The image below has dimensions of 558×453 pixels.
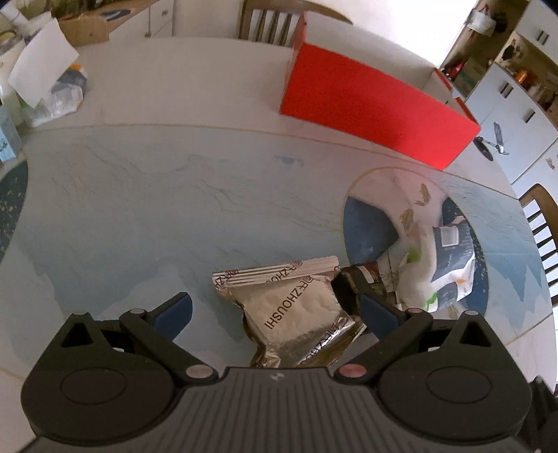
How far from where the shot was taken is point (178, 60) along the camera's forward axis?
348 mm

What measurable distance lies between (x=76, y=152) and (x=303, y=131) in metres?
0.28

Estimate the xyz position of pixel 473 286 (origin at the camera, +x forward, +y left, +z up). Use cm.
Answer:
(26.0, -25.3, -7.1)

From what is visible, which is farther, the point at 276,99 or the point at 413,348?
the point at 276,99

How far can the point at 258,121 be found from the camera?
0.988ft

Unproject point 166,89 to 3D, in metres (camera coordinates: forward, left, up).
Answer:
(0.301, 0.154, 0.198)

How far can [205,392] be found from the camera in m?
0.05

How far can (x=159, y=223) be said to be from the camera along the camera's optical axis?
21.0 cm

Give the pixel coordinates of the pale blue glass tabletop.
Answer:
[146, 216]

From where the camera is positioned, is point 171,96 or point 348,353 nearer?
point 348,353

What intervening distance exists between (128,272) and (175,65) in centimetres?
34.3

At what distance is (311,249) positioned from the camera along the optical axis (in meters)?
0.23

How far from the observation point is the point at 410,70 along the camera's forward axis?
390 mm

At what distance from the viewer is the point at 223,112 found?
0.974 feet

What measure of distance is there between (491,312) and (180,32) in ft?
4.42

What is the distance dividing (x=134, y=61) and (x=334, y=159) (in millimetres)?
381

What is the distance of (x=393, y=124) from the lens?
301mm
